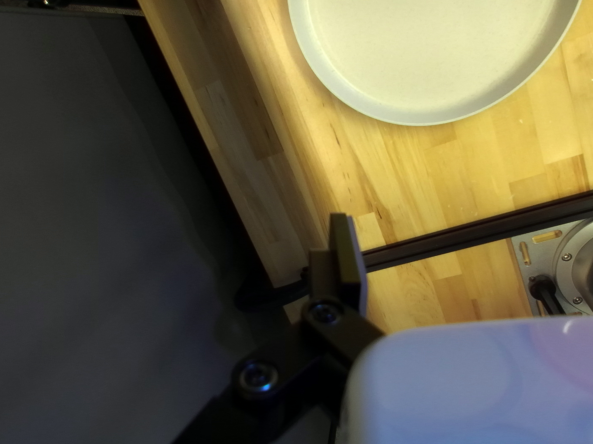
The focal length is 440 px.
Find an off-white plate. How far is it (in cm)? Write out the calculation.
Pixel: (420, 61)
Opposite edges: (308, 62), (543, 62)
Size in the image = 543 - 308 = 235 px
Actual size ~ 21.4 cm
Distance = focal length * actual size / size in the image = 440 * 21.4 / 235 = 40.1 cm
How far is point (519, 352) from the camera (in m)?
0.072
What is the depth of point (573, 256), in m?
0.453
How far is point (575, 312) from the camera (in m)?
0.480
